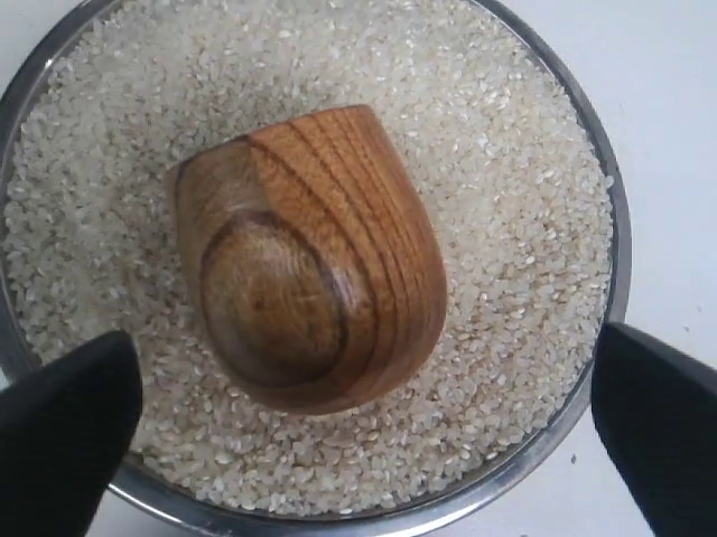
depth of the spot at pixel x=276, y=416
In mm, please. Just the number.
179
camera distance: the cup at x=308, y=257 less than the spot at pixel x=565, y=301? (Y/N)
Y.
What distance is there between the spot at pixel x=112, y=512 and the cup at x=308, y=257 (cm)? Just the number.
12.2
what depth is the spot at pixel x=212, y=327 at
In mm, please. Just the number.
143
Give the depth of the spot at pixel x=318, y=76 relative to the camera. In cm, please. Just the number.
20.6
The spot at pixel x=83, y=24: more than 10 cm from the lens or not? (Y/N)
Y.
